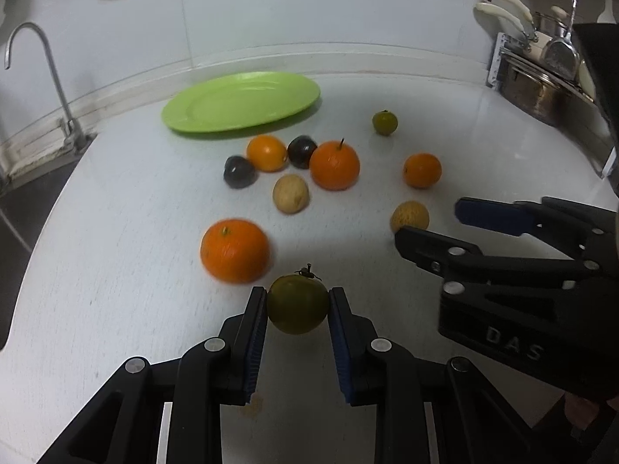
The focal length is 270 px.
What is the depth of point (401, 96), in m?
0.380
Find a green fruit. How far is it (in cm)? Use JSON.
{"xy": [297, 304], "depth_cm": 10.9}
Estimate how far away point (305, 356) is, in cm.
13.2
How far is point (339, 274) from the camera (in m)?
0.167
